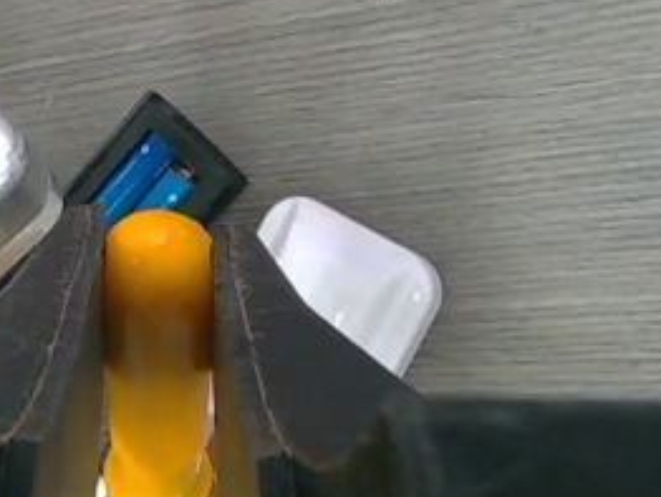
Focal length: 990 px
(1) Is pixel column 167, row 132 less than 20 inches from the camera?
A. Yes
B. No
Solution: A
(2) Is pixel column 210, row 16 less than 6.9 inches from the camera?
A. No
B. Yes
Solution: A
(3) Is pixel column 579, row 392 less than 4 inches from the camera?
A. Yes
B. No
Solution: B
(4) Is pixel column 543, row 102 less than 5.5 inches from the camera?
A. Yes
B. No
Solution: B
